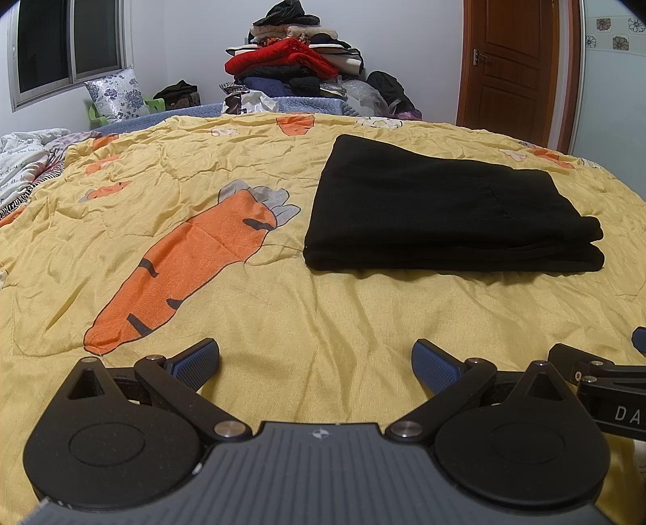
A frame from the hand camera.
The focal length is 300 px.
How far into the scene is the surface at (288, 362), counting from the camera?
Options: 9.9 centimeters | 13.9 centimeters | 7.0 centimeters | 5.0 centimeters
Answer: 13.9 centimeters
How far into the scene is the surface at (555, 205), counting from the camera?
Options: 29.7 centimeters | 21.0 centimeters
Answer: 21.0 centimeters
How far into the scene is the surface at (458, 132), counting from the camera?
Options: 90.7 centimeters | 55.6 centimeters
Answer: 55.6 centimeters
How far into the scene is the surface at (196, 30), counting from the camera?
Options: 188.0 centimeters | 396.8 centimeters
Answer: 188.0 centimeters
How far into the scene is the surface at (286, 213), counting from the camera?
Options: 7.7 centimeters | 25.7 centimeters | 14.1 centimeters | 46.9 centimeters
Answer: 25.7 centimeters
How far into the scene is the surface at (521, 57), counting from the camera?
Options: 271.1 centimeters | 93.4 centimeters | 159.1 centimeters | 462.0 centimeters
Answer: 159.1 centimeters
